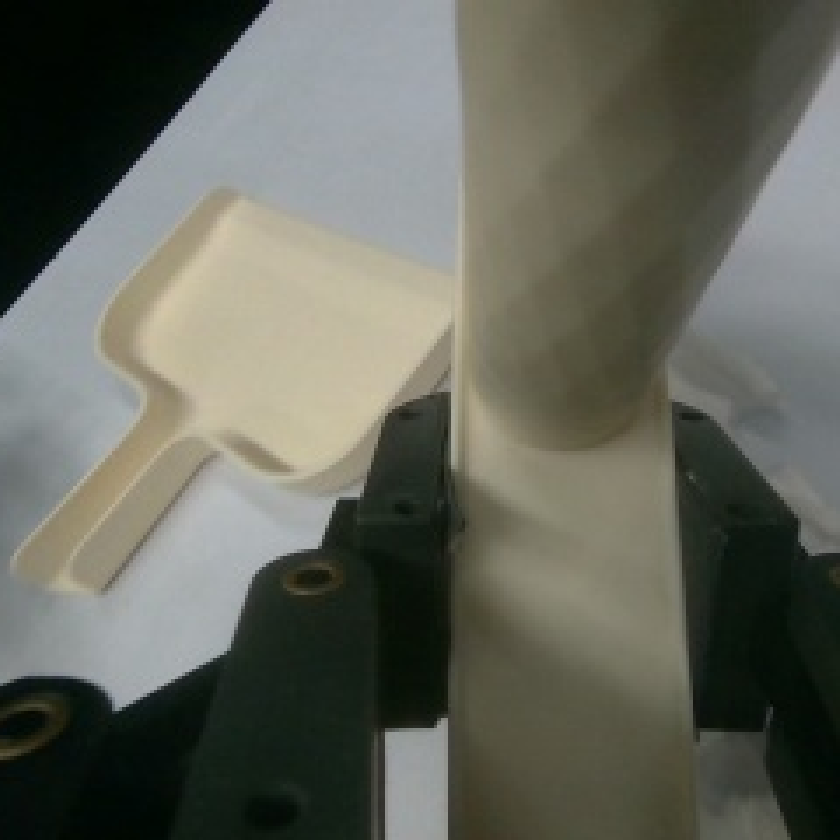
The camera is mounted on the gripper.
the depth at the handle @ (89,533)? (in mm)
274
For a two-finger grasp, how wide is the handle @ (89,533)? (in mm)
33
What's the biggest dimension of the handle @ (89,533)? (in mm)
76
